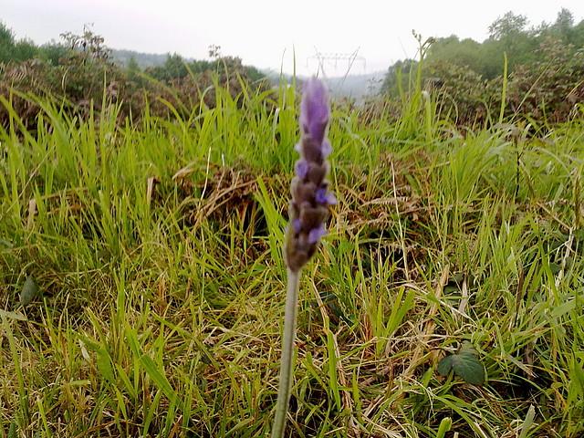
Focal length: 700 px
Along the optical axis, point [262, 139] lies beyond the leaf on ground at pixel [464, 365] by 307 millimetres.
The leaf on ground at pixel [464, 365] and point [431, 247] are 223 millimetres apart.
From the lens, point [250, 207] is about 1034 millimetres away.
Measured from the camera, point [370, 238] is 985 millimetres away.
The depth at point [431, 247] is 988 millimetres.
